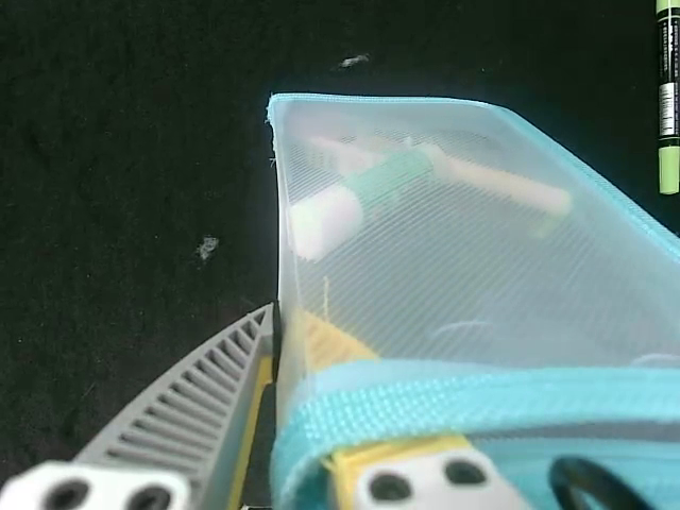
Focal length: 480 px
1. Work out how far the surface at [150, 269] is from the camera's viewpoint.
27.8 cm
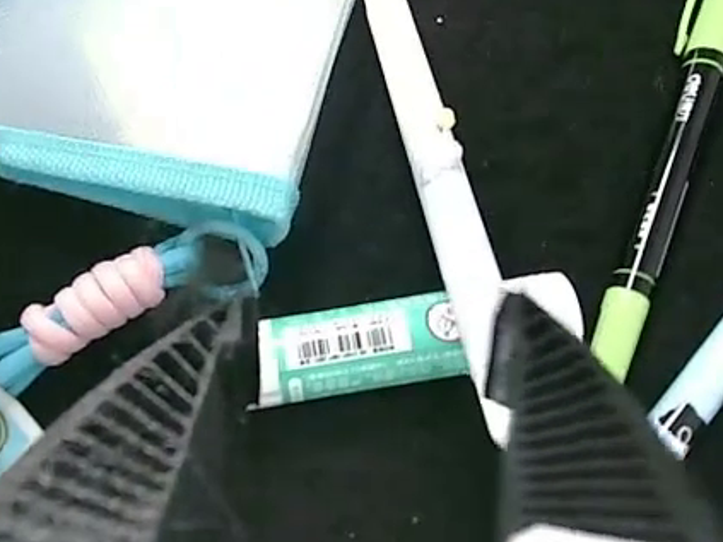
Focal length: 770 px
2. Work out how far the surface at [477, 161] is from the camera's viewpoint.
19.8 cm
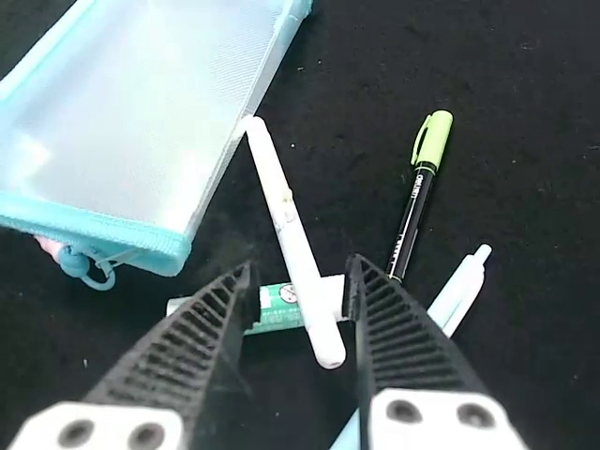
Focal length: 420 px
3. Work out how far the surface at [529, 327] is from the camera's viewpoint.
18.8 cm
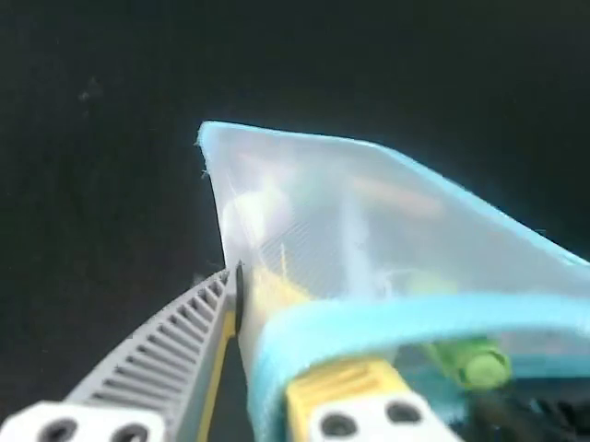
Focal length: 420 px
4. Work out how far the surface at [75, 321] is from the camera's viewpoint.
32.4 cm
